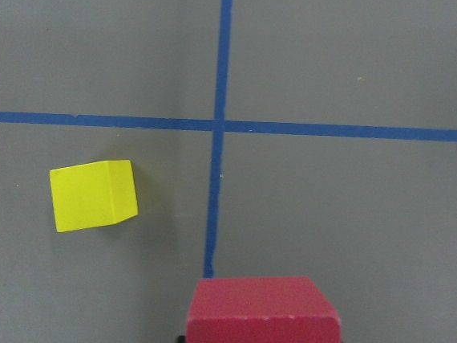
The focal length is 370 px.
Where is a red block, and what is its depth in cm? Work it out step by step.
Position in the image: (246, 310)
Edge pixels: (189, 310), (335, 310)
Span in pixels = 335 - 189 = 146 px
Real span: about 5.0 cm
Distance = focal length * real span / span in pixels = 370 * 5.0 / 146 = 12.7 cm
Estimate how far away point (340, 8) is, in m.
0.32
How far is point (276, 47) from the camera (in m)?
0.33
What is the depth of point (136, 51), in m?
0.34
